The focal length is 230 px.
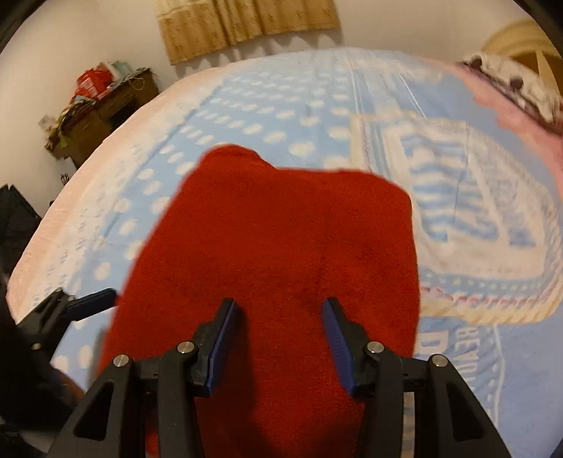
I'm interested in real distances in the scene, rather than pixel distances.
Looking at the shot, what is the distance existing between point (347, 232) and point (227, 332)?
0.303 feet

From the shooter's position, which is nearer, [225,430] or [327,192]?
[225,430]

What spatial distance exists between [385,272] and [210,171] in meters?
0.169

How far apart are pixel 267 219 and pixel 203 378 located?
11.5cm

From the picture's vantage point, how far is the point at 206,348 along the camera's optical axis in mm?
73

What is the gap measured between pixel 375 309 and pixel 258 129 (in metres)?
0.310

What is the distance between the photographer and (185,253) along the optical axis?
0.151 metres

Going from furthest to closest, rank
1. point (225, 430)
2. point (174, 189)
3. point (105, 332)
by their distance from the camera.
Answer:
point (174, 189) > point (105, 332) > point (225, 430)

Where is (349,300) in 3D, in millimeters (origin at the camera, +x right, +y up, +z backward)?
(37, -39, -116)

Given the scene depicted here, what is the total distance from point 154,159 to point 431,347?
472 millimetres

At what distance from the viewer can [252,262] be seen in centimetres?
13.9

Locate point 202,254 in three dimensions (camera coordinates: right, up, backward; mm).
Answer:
(-54, -17, -149)

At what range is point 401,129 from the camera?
26.6 cm

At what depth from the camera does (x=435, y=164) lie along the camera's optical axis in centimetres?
21.5

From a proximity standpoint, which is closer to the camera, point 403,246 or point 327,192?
point 403,246

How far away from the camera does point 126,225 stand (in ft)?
0.883

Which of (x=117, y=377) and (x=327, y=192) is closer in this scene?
(x=117, y=377)

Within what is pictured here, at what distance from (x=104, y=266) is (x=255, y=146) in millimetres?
263

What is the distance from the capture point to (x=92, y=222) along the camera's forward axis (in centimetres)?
30.5

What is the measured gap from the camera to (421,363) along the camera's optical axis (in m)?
0.063

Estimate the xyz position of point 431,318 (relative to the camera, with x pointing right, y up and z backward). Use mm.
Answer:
(107, -61, -127)

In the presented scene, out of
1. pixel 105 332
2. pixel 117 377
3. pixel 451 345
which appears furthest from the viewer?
pixel 105 332

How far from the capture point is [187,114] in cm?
47.1
